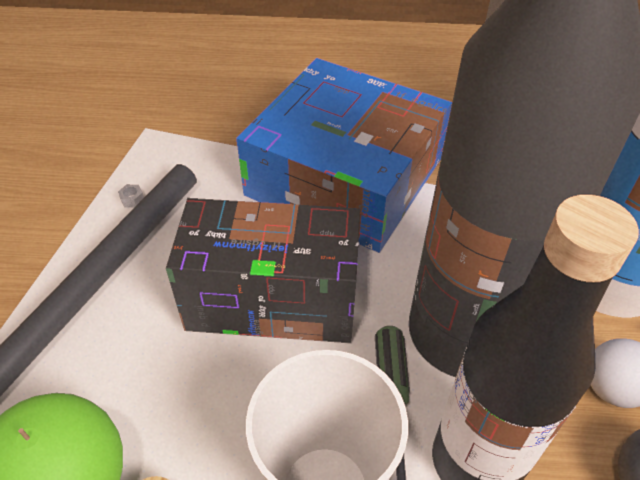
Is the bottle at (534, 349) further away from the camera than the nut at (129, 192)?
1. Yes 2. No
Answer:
2
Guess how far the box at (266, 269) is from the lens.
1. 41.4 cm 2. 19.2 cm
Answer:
1
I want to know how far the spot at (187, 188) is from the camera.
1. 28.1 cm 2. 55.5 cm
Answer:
2
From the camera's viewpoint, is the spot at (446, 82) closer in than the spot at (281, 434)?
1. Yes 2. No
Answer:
2
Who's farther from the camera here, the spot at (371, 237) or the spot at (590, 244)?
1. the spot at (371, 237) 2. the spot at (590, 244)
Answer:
1
